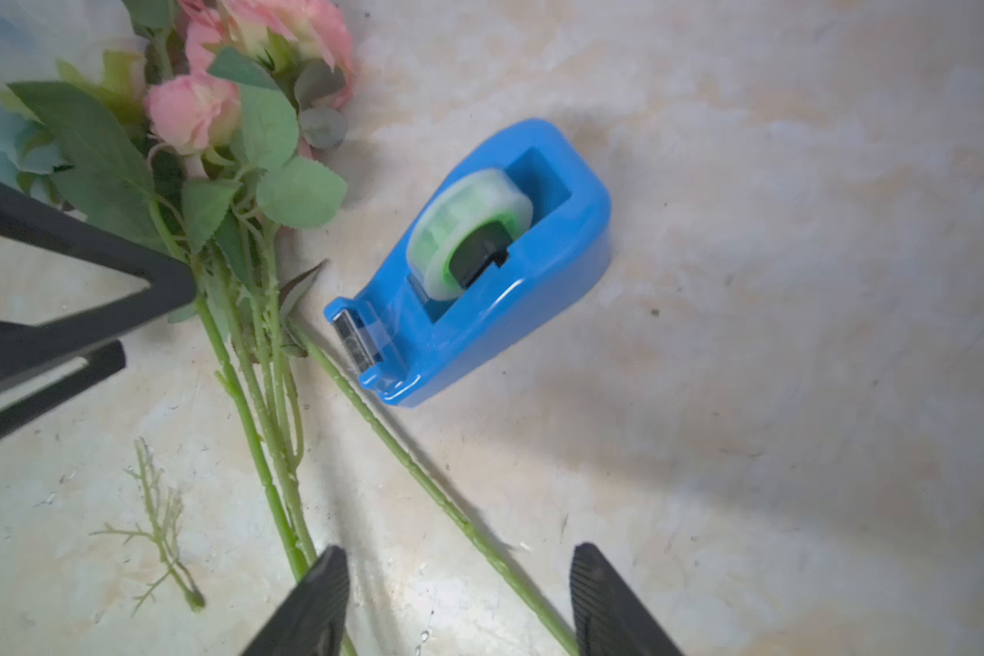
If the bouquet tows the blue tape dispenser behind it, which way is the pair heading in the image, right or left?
left
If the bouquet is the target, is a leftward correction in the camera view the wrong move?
no
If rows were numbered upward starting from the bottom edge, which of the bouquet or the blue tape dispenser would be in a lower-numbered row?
the blue tape dispenser
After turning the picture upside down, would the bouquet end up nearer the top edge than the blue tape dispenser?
no
